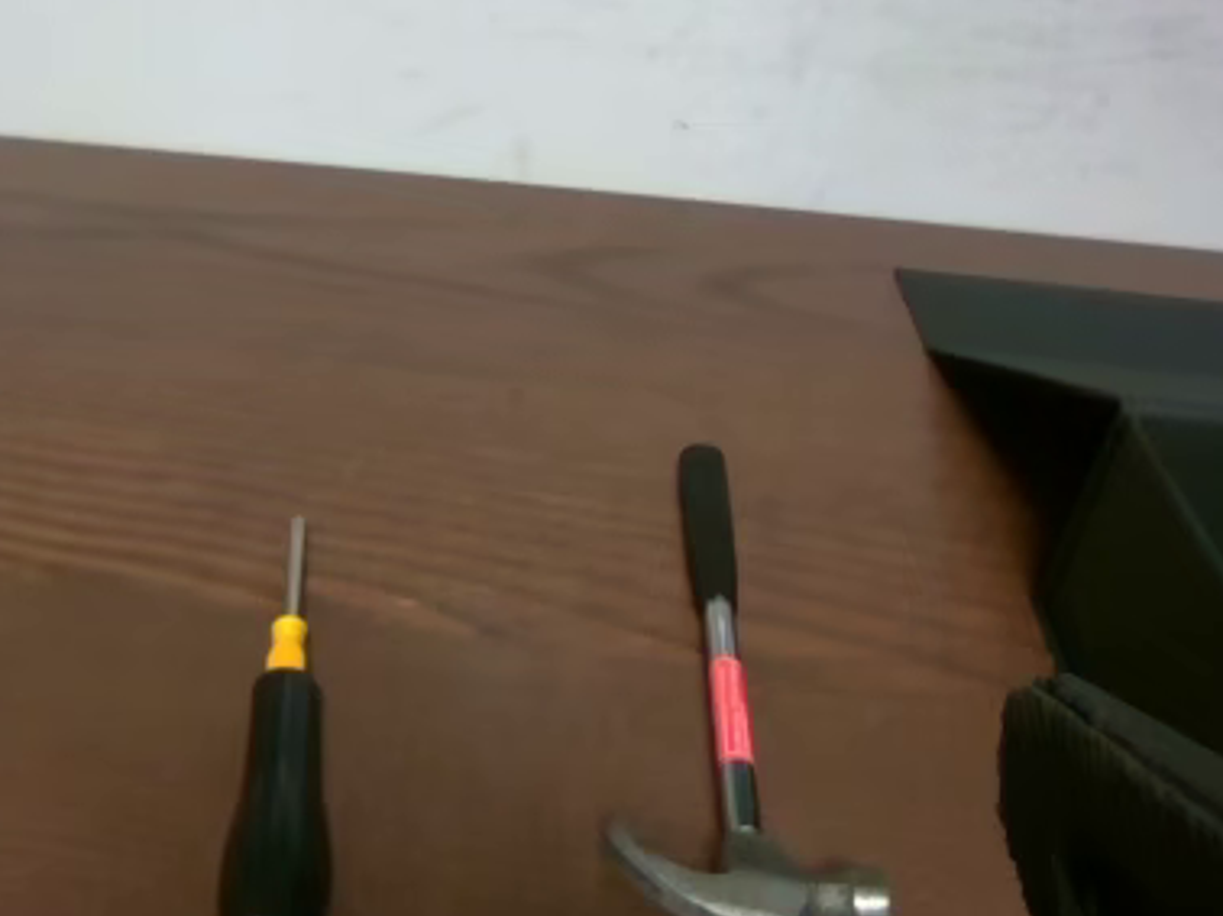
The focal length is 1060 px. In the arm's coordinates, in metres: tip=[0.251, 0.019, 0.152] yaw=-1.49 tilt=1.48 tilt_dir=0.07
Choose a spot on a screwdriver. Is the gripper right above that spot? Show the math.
Screwdriver: at (276, 856)
Where the gripper would land: below the image
Error right in the image ≈ -0.042 m
Error up in the image ≈ 0.082 m
Image right, in the arm's axes = (cos(yaw), sin(yaw)) = (cos(-1.49), sin(-1.49)) = (0.081, -0.997)
Image up, in the arm's axes = (-sin(yaw), cos(yaw)) = (0.997, 0.081)
Move = error right × image right + error up × image up = -0.042 × (0.081, -0.997) + 0.082 × (0.997, 0.081) = (0.078, 0.049) m
Target = tip + move = (0.251, 0.019) + (0.078, 0.049) = (0.329, 0.068) m
Length of the move = √(0.078² + 0.049²) = 0.092 m
Lined up (within 0.02 m)? 0.092 ≥ 0.02, so no
